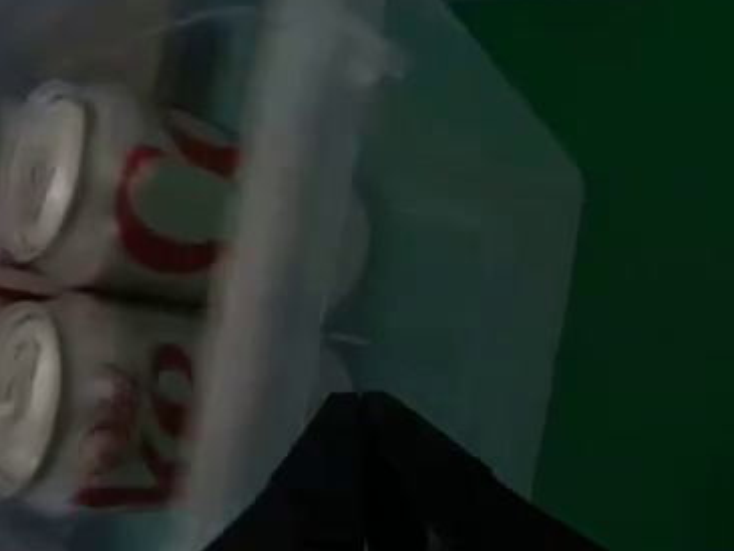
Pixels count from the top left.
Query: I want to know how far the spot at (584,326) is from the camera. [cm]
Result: 20.5
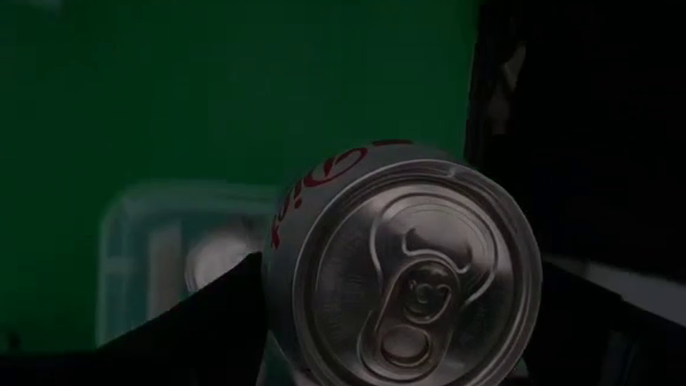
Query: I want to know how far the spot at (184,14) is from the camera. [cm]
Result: 36.2
